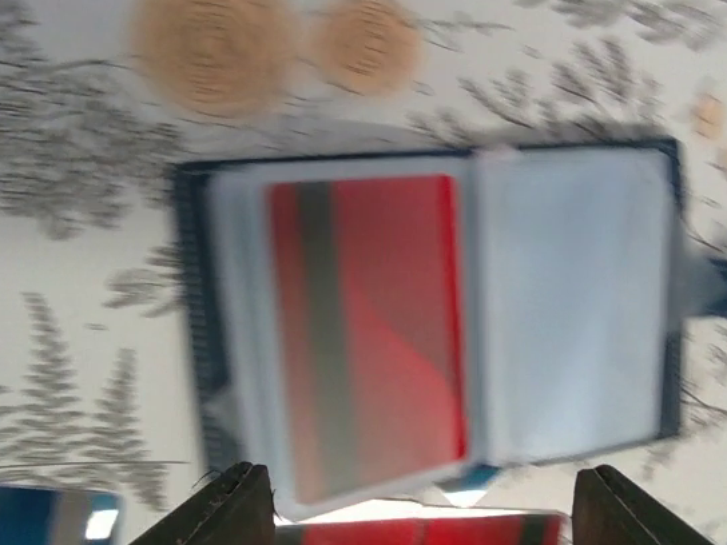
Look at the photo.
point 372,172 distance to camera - 0.158 m.
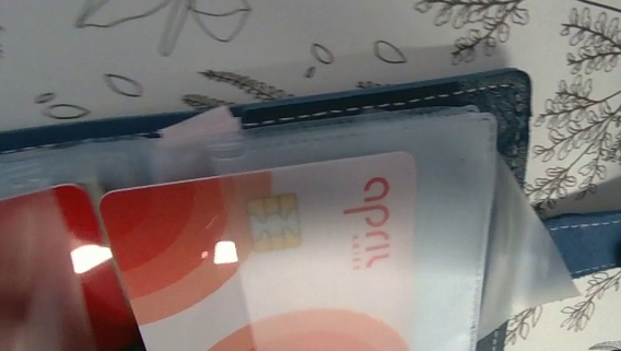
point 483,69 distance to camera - 0.096 m.
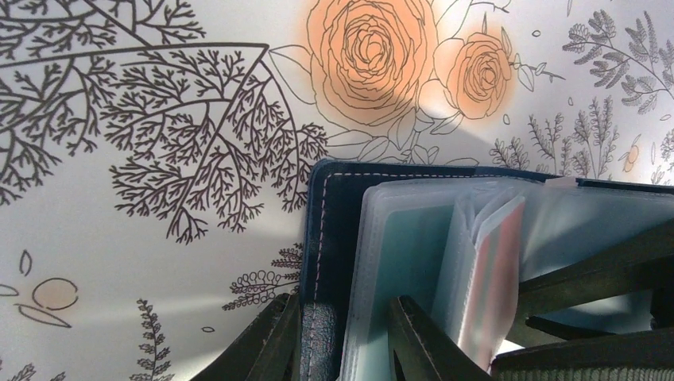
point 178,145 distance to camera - 0.073 m.
